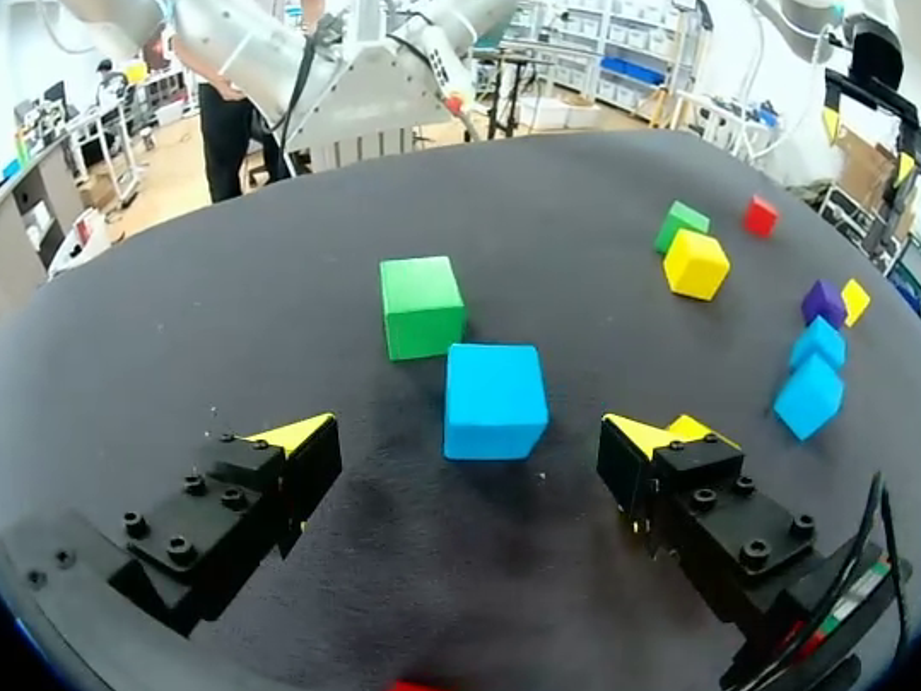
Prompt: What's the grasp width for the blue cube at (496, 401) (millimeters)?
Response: About 30 mm

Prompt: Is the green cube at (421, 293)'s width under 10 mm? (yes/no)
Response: No

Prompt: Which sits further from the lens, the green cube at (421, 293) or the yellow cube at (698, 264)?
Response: The yellow cube

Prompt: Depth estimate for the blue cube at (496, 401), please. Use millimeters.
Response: About 105 mm

